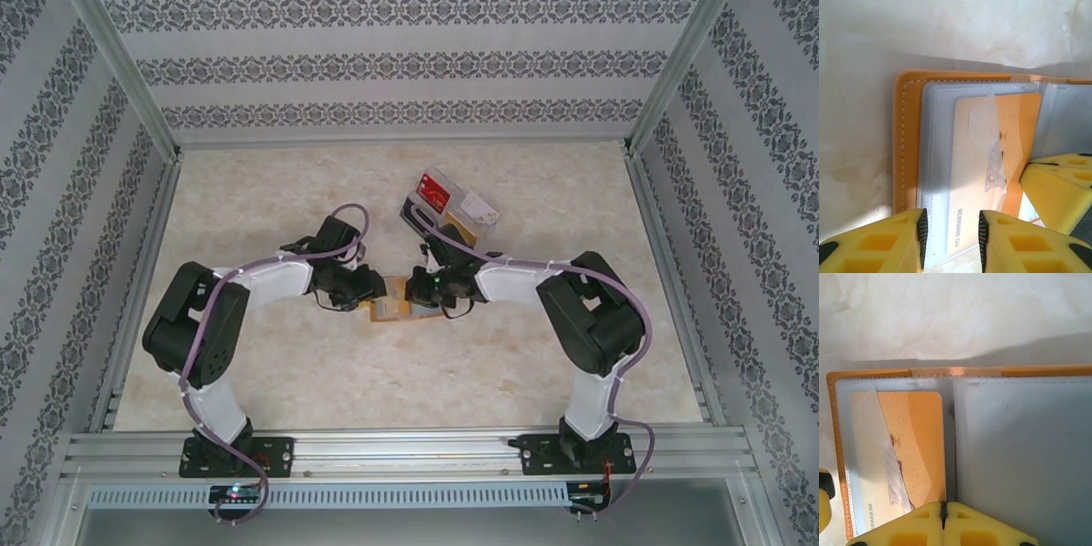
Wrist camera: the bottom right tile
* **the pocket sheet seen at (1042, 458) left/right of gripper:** right
